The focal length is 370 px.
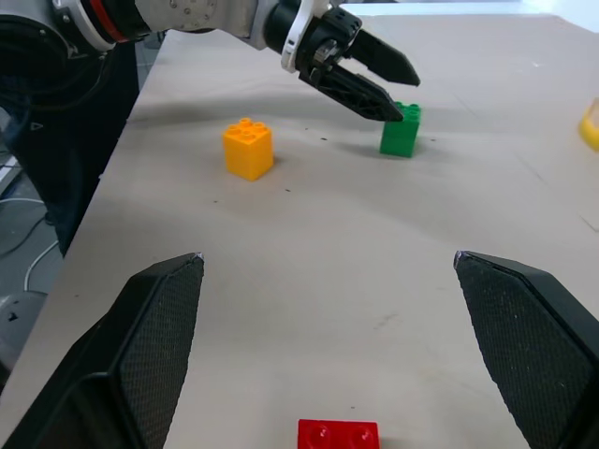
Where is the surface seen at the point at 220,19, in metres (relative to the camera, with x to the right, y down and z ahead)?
(-0.062, -0.173, 0.306)

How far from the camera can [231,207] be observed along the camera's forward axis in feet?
0.93

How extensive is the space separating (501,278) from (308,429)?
10.1 centimetres

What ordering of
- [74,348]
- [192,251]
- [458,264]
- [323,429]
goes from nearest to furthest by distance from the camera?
[74,348] → [458,264] → [323,429] → [192,251]

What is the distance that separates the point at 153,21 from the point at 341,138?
19.2 cm

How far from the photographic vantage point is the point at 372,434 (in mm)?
139

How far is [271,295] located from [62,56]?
279 millimetres

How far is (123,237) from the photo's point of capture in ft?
0.85

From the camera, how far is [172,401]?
77 mm

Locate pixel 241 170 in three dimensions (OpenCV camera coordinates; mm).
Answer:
(-44, -45, 309)

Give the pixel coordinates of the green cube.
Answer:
(401, 132)

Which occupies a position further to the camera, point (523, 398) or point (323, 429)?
point (323, 429)

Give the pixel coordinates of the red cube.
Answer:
(339,436)

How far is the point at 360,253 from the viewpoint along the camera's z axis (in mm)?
248

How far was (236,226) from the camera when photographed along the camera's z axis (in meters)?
0.27

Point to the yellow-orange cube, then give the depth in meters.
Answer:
[247, 148], 0.292 meters

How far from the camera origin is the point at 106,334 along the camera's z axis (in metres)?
0.06

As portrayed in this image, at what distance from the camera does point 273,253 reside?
0.809 ft

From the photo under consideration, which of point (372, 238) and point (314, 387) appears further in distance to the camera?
point (372, 238)

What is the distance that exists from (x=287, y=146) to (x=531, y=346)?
0.989ft
